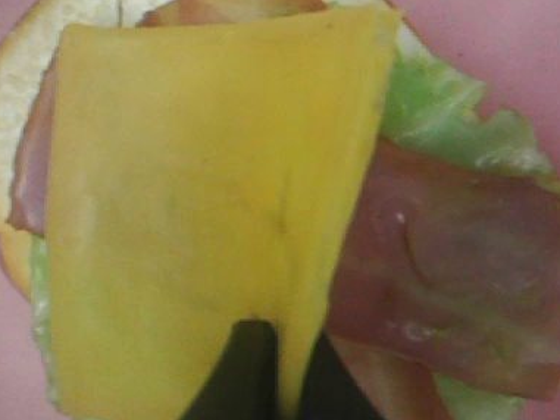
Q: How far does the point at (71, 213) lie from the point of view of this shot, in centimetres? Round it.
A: Looks like 14 cm.
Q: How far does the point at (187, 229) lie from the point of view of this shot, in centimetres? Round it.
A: Looks like 13 cm.
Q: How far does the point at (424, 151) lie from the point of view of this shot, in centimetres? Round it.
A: Looks like 16 cm.
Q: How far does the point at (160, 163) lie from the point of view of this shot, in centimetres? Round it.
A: Looks like 13 cm.
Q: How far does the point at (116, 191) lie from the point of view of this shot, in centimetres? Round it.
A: Looks like 14 cm.
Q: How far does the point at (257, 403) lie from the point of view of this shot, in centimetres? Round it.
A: Looks like 9 cm.
